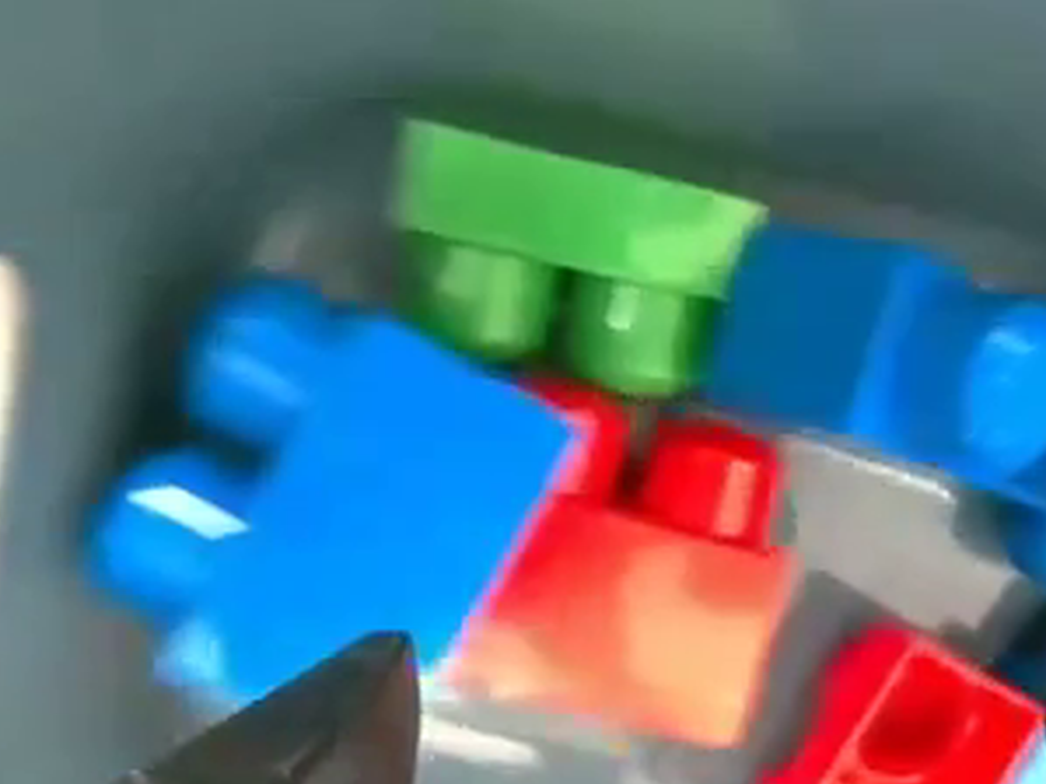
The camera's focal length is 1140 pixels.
**Question:** how wide is the blue block at pixel <344, 544>, more than 2 centimetres? Answer yes or no.
**Answer:** Yes

**Question:** Measure the small green block at pixel <624, 225> for me, longest side. Give it in cm.
**Answer:** 6.0

**Question:** Looking at the picture, what's the actual width of the small green block at pixel <624, 225> (cm)?
**Answer:** 1.9

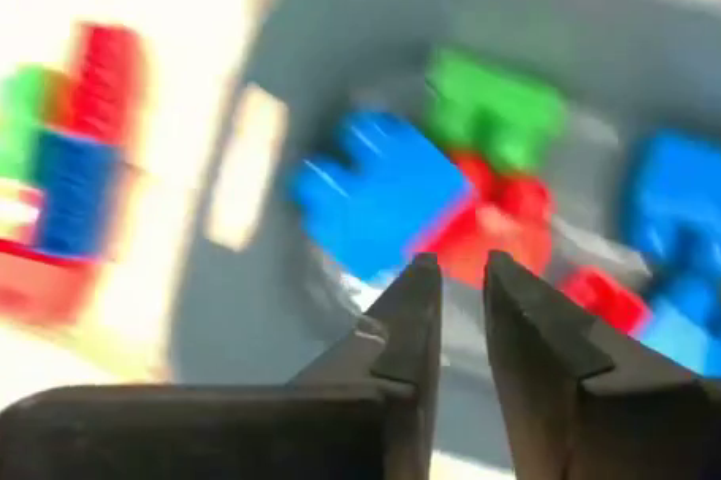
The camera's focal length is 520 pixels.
**Question:** how wide is the chunky blue block at pixel <81, 160>, more than 5 centimetres? Answer yes or no.
**Answer:** No

**Question:** Measure the chunky blue block at pixel <81, 160> for me, longest side. Give it in cm.
**Answer:** 6.4

